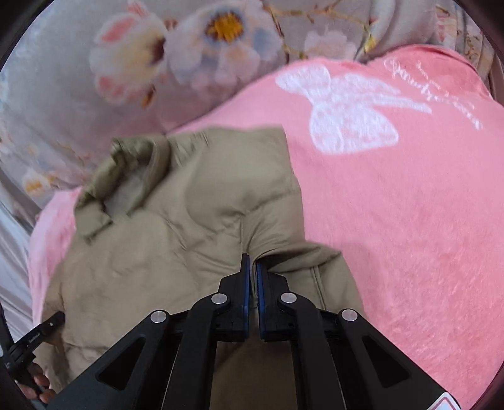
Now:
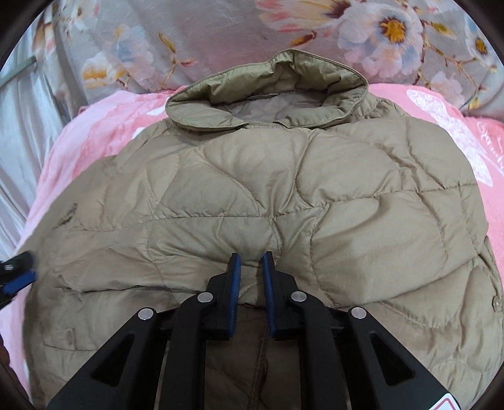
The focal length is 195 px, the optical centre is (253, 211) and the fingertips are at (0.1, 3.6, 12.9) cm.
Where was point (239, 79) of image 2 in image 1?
[99, 179]
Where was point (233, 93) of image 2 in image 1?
[104, 188]
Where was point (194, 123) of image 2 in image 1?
[84, 232]
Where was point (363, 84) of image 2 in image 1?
[153, 147]
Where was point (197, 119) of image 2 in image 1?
[85, 228]
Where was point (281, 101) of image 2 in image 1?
[135, 178]
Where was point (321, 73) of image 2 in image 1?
[130, 152]
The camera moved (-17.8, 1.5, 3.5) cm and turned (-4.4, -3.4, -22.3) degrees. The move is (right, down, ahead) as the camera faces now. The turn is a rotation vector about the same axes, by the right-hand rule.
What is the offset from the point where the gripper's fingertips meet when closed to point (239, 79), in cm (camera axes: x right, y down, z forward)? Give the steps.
Same point in image 1: (99, 179)
Lens distortion: too large to triangulate
Estimated depth: about 21.7 cm
Right of the camera: about -1.9 cm
Down from the camera: about -17.6 cm
From the fingertips = (right, down, depth) - fingertips = (-1.9, -17.6, 21.7) - (0.1, 3.6, 12.9) = (-2.0, -21.2, 8.8) cm
Is that point where the fingertips would close? no
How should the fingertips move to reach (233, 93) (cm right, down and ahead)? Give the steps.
Same point in image 1: (104, 188)
Lens distortion: too large to triangulate
Estimated depth: about 23.7 cm
Right of the camera: about -2.7 cm
Down from the camera: about -16.5 cm
From the fingertips = (right, down, depth) - fingertips = (-2.7, -16.5, 23.7) - (0.1, 3.6, 12.9) = (-2.8, -20.1, 10.8) cm
Is that point where the fingertips would close? no
